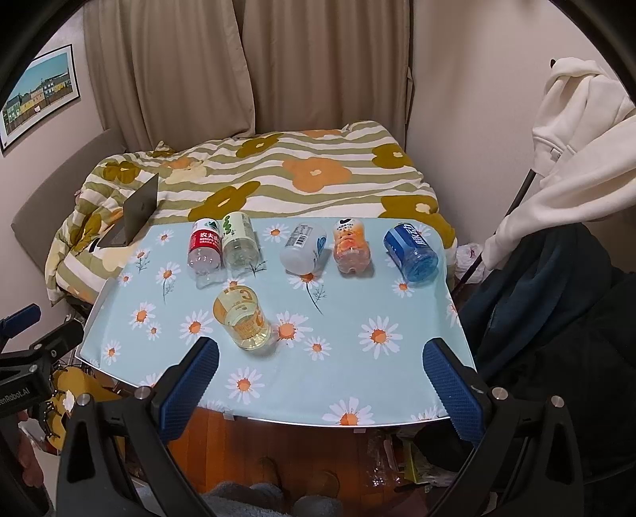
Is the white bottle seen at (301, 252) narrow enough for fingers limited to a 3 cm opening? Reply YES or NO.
NO
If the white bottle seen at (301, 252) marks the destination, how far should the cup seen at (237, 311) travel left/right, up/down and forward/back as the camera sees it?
right: 7.6 cm, up: 8.1 cm, forward: 8.5 cm
